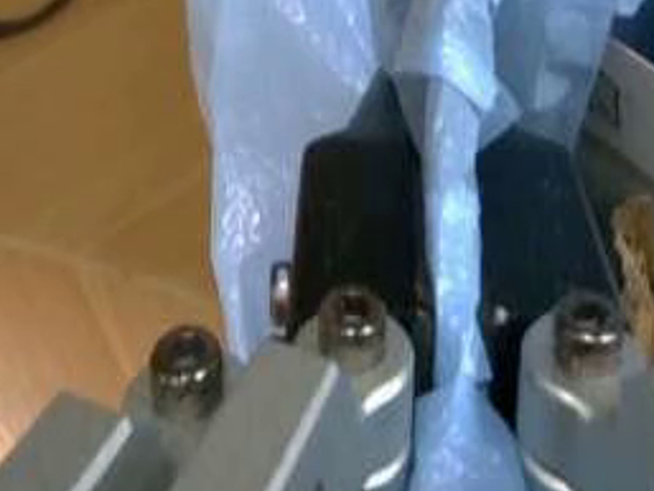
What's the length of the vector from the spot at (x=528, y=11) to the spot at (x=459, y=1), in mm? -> around 25 mm
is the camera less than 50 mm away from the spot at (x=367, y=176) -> no
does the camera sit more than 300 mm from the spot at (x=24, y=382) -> yes
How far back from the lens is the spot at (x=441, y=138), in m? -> around 0.096 m
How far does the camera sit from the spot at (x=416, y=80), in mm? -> around 102 mm
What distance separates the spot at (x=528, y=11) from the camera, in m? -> around 0.117 m
